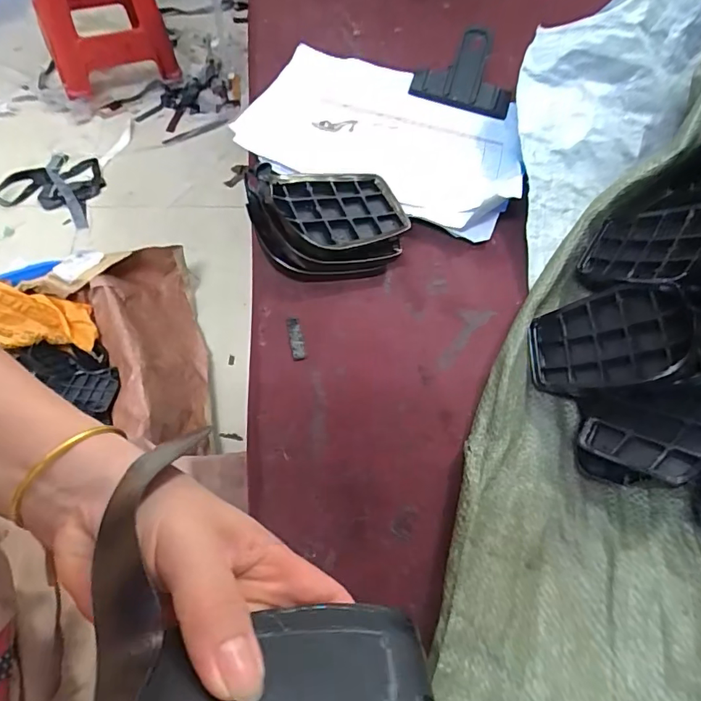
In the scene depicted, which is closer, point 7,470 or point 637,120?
point 7,470

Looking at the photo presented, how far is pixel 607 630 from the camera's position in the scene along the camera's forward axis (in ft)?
1.007

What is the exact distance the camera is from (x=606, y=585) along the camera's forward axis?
31.7 centimetres

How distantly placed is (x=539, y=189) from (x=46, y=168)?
4.673 ft

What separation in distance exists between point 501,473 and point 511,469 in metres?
0.010

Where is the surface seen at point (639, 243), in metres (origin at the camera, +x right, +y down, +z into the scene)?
(0.241, -0.089, 0.401)

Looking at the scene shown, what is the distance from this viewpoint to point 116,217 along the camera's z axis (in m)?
1.330

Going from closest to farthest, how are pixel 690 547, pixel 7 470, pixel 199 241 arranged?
pixel 7 470 < pixel 690 547 < pixel 199 241

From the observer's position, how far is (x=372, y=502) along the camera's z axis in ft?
1.134

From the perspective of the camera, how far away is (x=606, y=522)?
0.332 m

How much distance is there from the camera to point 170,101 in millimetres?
1546

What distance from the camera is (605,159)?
50.4cm

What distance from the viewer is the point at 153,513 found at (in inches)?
7.44

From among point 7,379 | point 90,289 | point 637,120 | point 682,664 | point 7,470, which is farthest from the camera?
point 90,289

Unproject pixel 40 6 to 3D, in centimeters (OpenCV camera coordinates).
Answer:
(-91.9, -102.0, 142.3)

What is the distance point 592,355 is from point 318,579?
269mm

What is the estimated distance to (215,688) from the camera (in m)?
0.155

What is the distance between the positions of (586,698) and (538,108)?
19.53 inches

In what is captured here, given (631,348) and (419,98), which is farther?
(419,98)

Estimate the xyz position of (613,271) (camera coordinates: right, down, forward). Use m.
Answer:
(0.220, -0.066, 0.401)

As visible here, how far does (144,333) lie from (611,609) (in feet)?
3.240

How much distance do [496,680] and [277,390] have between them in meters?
0.237

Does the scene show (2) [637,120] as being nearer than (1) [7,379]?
No
